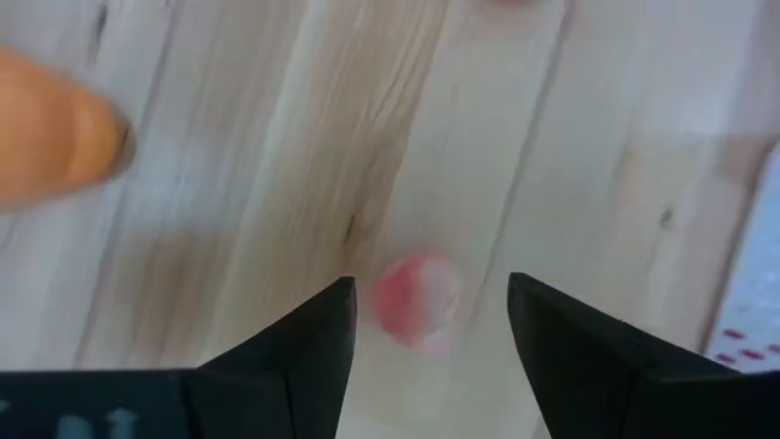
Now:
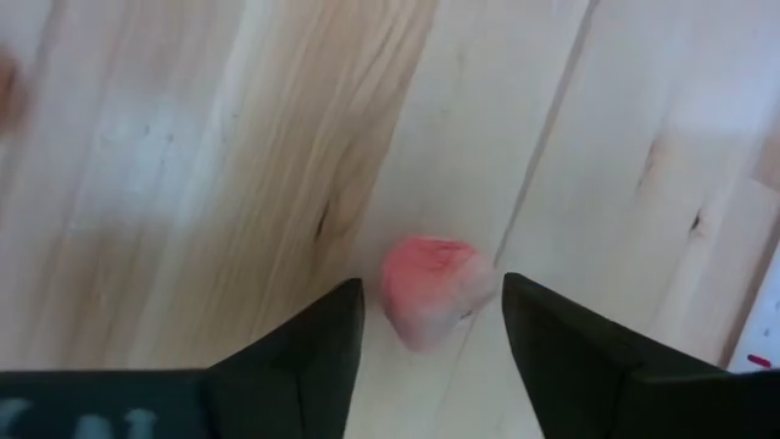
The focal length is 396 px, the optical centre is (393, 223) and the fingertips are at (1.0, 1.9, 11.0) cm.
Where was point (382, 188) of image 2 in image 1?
[397, 198]
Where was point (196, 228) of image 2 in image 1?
[256, 233]
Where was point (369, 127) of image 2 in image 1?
[385, 150]
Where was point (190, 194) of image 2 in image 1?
[250, 208]
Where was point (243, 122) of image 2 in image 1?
[287, 150]
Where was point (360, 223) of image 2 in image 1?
[380, 226]
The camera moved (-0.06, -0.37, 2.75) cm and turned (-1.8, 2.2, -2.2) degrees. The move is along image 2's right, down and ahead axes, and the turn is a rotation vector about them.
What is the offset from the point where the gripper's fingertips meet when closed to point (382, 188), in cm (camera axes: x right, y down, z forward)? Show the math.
In image 1: (397, 198)
Lens distortion: small
With the camera's turn undone = (397, 198) rotated by (1.8, -2.2, 2.2) degrees = (383, 185)
Disparity in y = 185 - 188 = -3 px, too small to triangulate
Estimated depth ≈ 10.7 cm
Right of the camera = (x - centre x) · depth / focal length = (382 - 393) · 10.7 / 396 = -0.3 cm
Down from the camera = (y - centre y) · depth / focal length = (188 - 223) · 10.7 / 396 = -0.9 cm
Offset = (right, down, depth) - fingertips = (-0.3, -0.9, 10.7) - (1.0, 1.9, 11.0) = (-1.3, -2.8, -0.3) cm
Between the fingers? no
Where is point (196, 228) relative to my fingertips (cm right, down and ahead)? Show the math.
In image 1: (256, 233)
Lens distortion: small
With the camera's turn undone = (256, 233) rotated by (1.8, -2.2, 2.2) degrees = (239, 215)
Disparity in x = 239 - 196 = 43 px
Pixels from centre = 239 - 393 = -154 px
Depth = (focal length · move right - pixels from centre · move ahead) / disparity = (396 · (-0.06) - (-154) · 2.75) / 43 = (-23.76 - (-423.5)) / 43 = 399.74 / 43 = 9.3 cm
Right of the camera = (x - centre x) · depth / focal length = (196 - 393) · 9.3 / 396 = -4.6 cm
Down from the camera = (y - centre y) · depth / focal length = (228 - 223) · 9.3 / 396 = 0.1 cm
Offset = (right, down, depth) - fingertips = (-4.6, 0.1, 9.3) - (1.0, 1.9, 11.0) = (-5.6, -1.8, -1.7) cm
Between the fingers? no
